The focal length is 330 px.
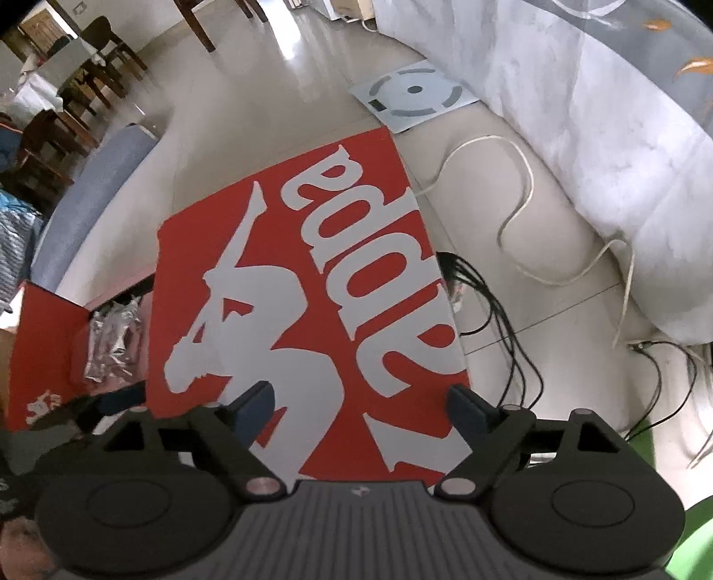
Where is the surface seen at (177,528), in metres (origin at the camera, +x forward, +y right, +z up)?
(0.040, -0.030, -0.037)

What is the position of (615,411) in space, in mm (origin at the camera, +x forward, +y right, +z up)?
(363, 379, -150)

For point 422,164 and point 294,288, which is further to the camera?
point 422,164

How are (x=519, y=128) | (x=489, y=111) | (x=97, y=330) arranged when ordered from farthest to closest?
(x=489, y=111)
(x=519, y=128)
(x=97, y=330)

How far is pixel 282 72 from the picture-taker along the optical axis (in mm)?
910

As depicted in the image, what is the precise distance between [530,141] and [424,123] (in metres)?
0.24

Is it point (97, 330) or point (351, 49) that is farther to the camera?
point (351, 49)

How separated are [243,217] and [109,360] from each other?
0.668 ft

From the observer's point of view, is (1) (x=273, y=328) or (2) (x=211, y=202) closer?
(1) (x=273, y=328)

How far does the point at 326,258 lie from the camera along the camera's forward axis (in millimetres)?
208

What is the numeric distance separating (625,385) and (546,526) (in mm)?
501

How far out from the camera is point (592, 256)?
445 mm

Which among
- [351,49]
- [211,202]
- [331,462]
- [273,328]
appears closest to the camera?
[331,462]

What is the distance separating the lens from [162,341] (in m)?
0.23

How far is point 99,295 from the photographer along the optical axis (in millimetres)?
782

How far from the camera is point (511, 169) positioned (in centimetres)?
53.6

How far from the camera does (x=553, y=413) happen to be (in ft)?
1.29

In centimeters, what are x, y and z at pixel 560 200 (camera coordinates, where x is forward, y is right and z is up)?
(49.0, 36.2, 19.4)

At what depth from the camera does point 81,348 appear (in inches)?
12.23

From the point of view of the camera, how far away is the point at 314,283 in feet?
0.67

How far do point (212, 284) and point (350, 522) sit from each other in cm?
22.1

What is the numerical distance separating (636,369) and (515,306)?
232mm

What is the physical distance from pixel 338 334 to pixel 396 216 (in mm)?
82
